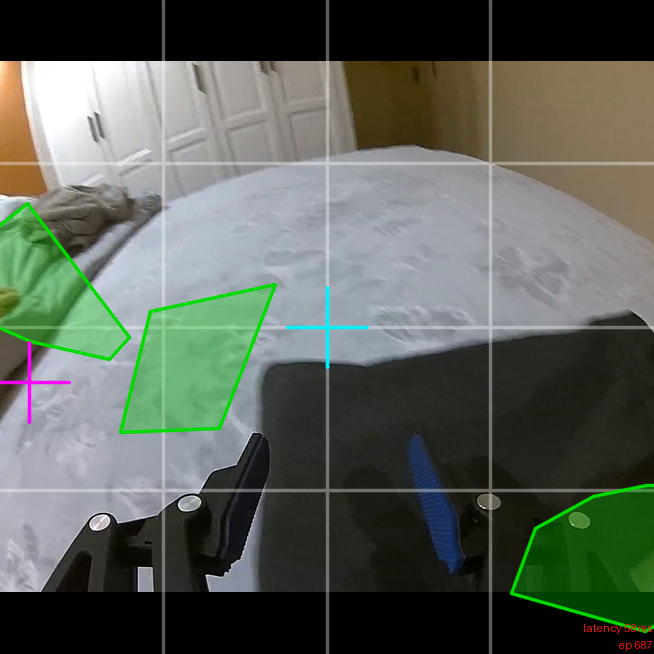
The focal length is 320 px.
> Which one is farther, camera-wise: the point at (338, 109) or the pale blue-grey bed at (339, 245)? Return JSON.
{"answer": "point at (338, 109)"}
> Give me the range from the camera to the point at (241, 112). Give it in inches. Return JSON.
{"answer_in": 68.7}
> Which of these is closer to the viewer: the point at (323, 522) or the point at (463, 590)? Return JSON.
{"answer": "point at (463, 590)"}
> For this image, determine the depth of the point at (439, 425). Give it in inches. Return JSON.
{"answer_in": 7.2}
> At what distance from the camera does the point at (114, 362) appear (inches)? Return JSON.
{"answer_in": 13.8}
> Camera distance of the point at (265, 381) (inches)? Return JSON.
{"answer_in": 9.8}
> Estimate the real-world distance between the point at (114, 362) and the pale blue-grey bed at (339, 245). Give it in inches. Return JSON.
{"answer_in": 14.1}
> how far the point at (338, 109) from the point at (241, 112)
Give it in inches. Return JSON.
{"answer_in": 25.3}
